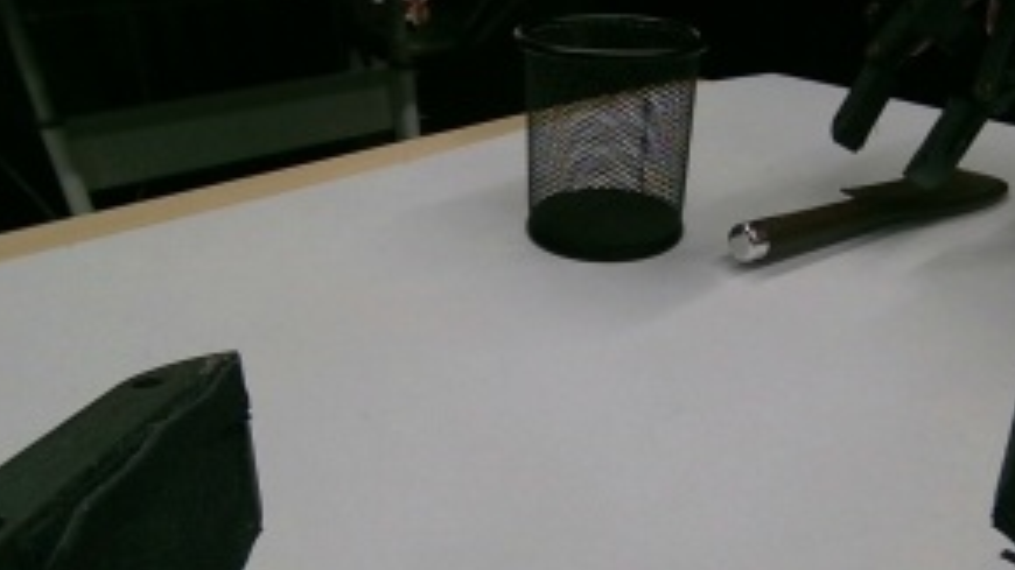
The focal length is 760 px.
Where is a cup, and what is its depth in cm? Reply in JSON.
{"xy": [607, 61], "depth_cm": 32.1}
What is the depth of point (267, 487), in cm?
24.2
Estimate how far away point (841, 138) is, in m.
0.40
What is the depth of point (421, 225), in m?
0.41
